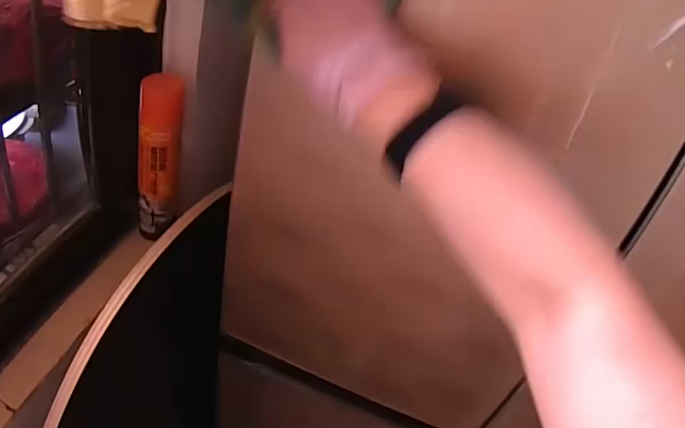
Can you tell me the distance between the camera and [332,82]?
13.93 inches

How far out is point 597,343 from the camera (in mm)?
229

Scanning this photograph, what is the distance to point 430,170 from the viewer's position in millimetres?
314

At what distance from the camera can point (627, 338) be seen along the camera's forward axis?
0.221 m

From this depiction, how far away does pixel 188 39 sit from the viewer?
706 mm

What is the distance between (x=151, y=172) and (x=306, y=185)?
1.004 feet

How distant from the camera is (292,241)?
0.591 metres

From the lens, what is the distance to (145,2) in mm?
340

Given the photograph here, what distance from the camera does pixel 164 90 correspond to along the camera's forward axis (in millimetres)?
667

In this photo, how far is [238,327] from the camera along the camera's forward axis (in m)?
0.670

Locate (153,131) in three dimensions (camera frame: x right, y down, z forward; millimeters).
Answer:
(-264, -119, 687)

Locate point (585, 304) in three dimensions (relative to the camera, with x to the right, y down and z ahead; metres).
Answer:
(0.129, 0.046, 0.249)

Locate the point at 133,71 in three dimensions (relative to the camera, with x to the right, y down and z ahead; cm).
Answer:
(-29.8, -20.8, 67.9)
